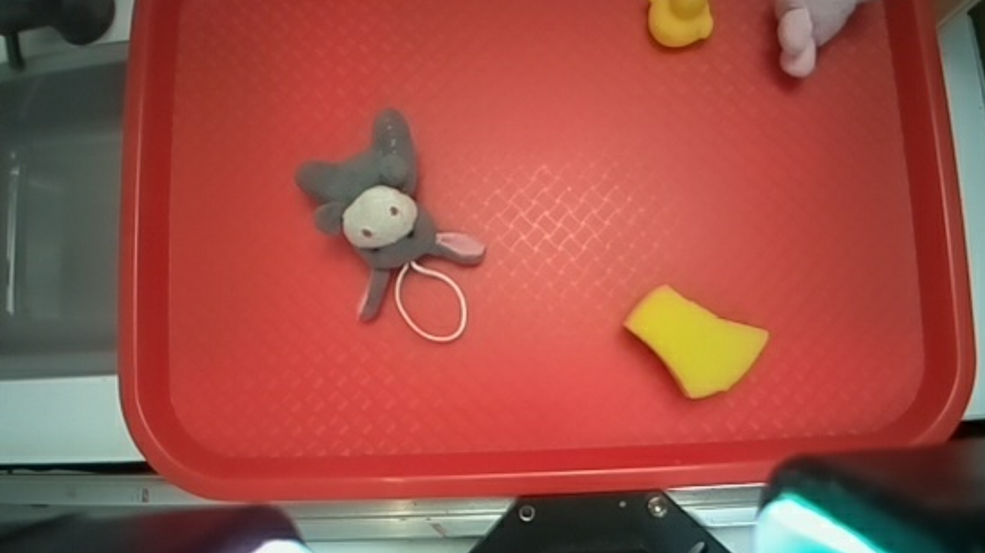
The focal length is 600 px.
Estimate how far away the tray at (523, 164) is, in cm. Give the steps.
Real size ~ 40.0 cm
Edges: (124, 201), (956, 188)
Apparent size = sqrt((956 - 124)**2 + (201 - 188)**2) = 832 px
Distance from the camera = focal length * real size / apparent size = 600 * 40.0 / 832 = 28.8 cm
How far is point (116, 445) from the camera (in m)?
0.277
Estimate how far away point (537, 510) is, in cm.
26.4
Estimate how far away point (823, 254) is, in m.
0.288
